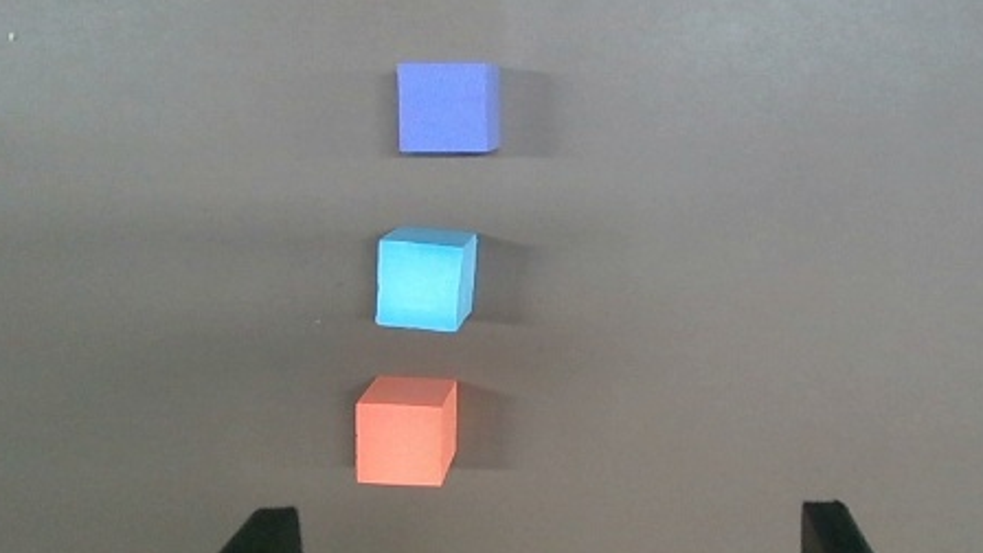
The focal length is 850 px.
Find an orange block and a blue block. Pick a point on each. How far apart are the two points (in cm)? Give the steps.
Orange block: pixel (407, 415), depth ≈ 60.9 cm
Blue block: pixel (450, 102), depth ≈ 56.8 cm
Gap in the image plane ≈ 22.3 cm
Depth gap = 60.9 − 56.8 = 4.1 cm
Straight-line distance = √(gap in the image plane² + depth gap²) = √(22.3² + 4.1²) = 22.7 cm
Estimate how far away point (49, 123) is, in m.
0.638
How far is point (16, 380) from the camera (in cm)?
67.0
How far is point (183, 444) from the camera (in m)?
0.675
